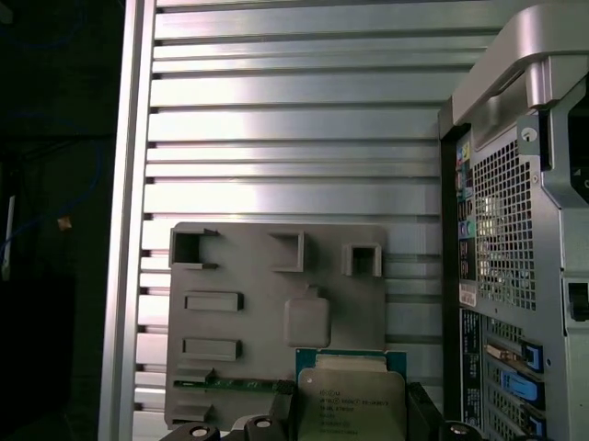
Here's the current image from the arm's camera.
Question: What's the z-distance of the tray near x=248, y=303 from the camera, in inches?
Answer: 14.5 inches

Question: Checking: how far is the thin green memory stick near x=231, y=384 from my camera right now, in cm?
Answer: 35.0 centimetres

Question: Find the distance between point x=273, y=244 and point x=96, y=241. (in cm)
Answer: 111.1 centimetres

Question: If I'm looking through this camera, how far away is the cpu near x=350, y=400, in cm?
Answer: 12.1 centimetres

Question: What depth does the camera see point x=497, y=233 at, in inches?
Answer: 10.5 inches

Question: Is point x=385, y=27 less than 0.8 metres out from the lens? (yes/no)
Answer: Yes

